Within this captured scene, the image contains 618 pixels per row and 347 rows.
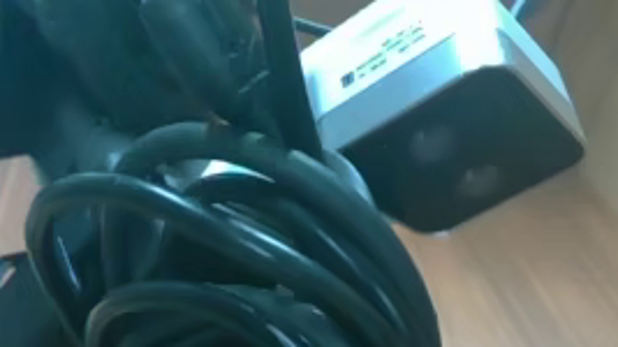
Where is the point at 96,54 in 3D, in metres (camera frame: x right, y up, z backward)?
(-0.052, 0.030, -0.197)

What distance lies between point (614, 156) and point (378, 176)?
3.263 feet

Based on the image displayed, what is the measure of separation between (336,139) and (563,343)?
2.263 feet

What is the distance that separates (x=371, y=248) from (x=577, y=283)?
831 millimetres

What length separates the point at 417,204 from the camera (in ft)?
0.511

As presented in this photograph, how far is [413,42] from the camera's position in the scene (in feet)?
0.456

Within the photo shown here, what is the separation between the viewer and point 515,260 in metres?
0.874

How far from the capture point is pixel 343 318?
0.290 ft

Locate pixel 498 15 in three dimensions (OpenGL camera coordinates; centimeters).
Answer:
(3.5, 2.9, -13.5)

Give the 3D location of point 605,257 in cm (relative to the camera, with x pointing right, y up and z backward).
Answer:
(37.7, -10.8, -91.3)

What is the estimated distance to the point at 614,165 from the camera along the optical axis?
104.2 cm

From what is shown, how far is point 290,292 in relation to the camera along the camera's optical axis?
0.298ft

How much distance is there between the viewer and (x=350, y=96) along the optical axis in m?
0.144

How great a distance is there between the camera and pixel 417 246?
0.859 meters

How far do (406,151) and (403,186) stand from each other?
0.010m

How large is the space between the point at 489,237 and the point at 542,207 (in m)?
0.139

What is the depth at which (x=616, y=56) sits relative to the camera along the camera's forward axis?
3.451 feet
